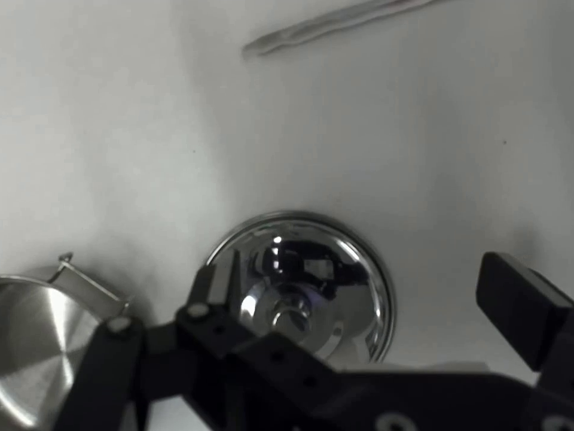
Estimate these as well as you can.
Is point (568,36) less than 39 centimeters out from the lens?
yes

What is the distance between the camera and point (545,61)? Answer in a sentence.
The camera sees point (545,61) at a depth of 18.5 centimeters.

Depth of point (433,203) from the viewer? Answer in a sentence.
The estimated depth of point (433,203) from the camera is 19.7 centimeters.

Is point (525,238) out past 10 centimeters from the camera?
yes

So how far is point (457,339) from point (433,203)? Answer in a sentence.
Measured in 3D, the distance from point (457,339) to point (433,203) is 6.5 centimeters.

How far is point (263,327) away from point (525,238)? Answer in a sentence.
The distance separating point (263,327) and point (525,238) is roughly 12.4 centimeters.

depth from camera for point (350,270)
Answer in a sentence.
The distance between the lens and point (350,270) is 20.0 centimeters.

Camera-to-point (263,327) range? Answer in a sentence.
The depth of point (263,327) is 20.4 centimeters.

